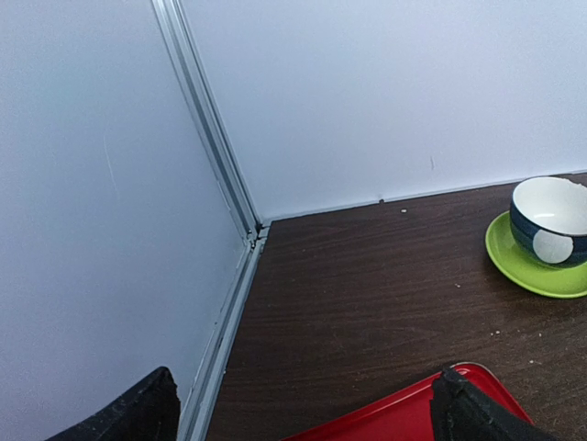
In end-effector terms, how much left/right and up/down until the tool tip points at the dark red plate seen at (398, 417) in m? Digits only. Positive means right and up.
(0.071, -0.121)
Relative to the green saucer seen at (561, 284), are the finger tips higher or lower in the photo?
lower
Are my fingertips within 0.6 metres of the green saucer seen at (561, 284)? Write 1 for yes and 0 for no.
1
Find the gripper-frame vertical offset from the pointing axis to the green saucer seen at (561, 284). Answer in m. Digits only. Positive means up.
-0.057
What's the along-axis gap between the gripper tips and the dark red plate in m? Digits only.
0.057
